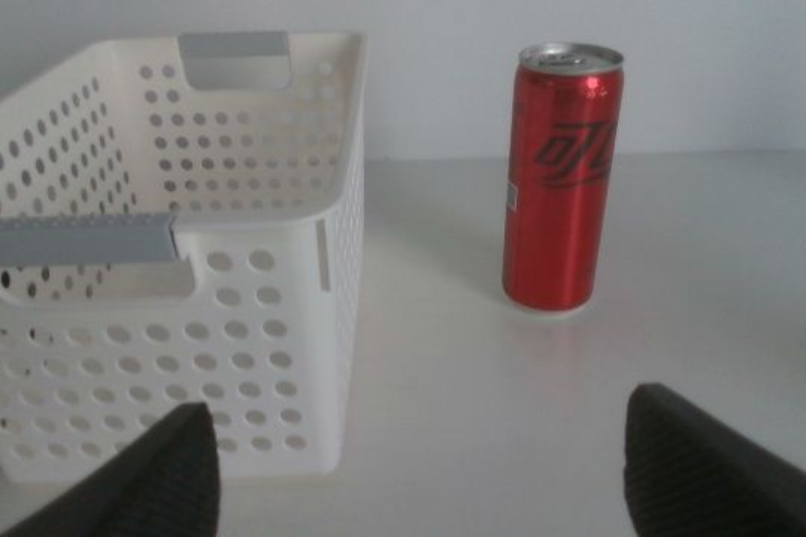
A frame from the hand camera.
Input: Planning a pinch grasp on the red soda can seen at column 566, row 102: how wide is it in centimetres? Return JSON.
Output: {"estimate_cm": 5.2}
Input: How long does the red soda can seen at column 566, row 102 measure from end to end in centimetres? Return JSON.
Output: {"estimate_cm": 14.8}
Input: i need the depth for the red soda can seen at column 566, row 102
[centimetres] Return JSON.
Output: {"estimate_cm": 32.7}
